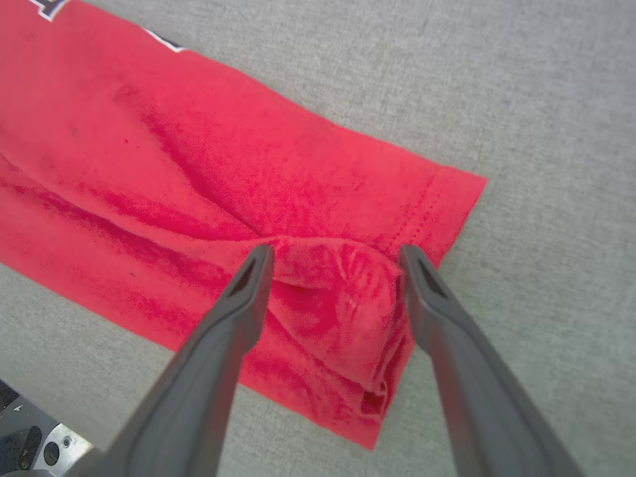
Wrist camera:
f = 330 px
straight-line distance the stitched red hem at <438, 199> to the point at <393, 411> (inches) = 3.5
the point at <418, 105> / the point at <327, 371> distance (inches) = 4.8
the point at <393, 411> distance from viewpoint (inches) = 5.2
